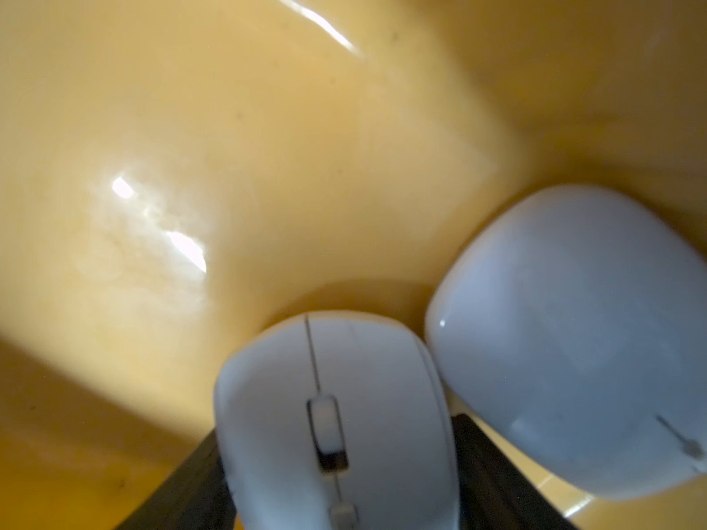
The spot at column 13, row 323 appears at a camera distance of 7.5cm.
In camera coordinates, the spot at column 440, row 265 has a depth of 7.8cm.
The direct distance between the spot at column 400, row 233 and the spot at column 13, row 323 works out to 10.1cm.
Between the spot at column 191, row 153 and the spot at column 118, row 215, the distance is 2.3cm.
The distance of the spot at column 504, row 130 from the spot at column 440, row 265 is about 3.2cm.
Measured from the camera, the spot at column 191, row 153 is 6.3cm away.
